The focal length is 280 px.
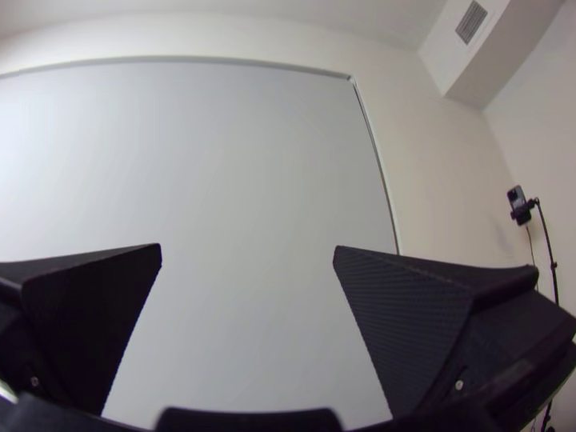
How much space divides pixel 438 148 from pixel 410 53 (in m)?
0.634

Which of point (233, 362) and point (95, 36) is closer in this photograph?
point (233, 362)

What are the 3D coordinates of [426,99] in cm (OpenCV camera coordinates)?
(64.6, -49.7, 105.4)

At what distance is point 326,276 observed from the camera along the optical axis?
0.680 meters

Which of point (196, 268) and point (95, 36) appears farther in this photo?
point (95, 36)

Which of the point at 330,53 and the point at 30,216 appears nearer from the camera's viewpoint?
the point at 30,216

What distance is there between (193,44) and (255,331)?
95.7 centimetres

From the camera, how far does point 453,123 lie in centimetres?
105.6

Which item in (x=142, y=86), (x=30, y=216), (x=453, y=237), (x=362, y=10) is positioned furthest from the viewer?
(x=362, y=10)

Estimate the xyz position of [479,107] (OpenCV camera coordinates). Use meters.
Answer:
(1.103, -0.547, 1.176)

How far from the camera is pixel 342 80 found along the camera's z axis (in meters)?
0.935

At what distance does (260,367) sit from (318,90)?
859 millimetres

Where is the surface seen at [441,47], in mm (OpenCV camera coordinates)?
(821, -804, 1043)

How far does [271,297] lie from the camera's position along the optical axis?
2.062 ft

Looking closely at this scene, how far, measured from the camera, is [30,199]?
0.508 m

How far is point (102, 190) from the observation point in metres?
0.584

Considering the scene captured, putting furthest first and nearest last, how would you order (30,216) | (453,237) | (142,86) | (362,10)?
(362,10), (453,237), (142,86), (30,216)

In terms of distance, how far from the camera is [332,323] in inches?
25.43

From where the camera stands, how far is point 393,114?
946 millimetres

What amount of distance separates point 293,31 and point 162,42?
54.6cm

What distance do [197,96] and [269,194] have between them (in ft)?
1.252

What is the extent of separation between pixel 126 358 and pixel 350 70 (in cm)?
120.2

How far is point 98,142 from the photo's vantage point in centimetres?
61.5
